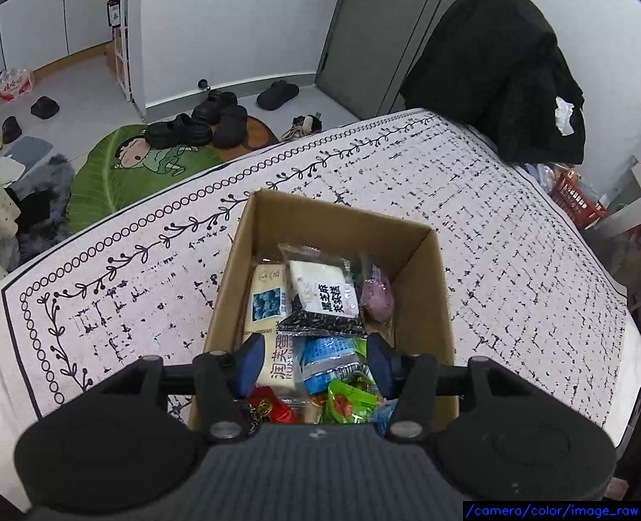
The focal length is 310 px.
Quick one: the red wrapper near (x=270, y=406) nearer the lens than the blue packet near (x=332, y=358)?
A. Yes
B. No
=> A
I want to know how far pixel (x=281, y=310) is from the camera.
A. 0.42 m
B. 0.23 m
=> B
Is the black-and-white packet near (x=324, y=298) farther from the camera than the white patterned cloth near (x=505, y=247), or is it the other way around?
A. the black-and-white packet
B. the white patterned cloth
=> B
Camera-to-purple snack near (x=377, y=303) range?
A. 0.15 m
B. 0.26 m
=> B
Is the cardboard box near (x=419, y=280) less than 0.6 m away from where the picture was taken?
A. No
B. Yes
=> B
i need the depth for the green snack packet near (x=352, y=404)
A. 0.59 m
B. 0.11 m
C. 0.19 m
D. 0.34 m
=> C
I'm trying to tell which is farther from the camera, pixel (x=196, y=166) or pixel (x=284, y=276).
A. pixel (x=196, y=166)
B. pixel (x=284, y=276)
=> A
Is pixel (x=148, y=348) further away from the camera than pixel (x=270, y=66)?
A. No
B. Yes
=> A
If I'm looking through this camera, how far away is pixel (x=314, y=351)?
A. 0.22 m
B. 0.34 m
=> A
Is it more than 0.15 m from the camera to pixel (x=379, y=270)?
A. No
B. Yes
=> B
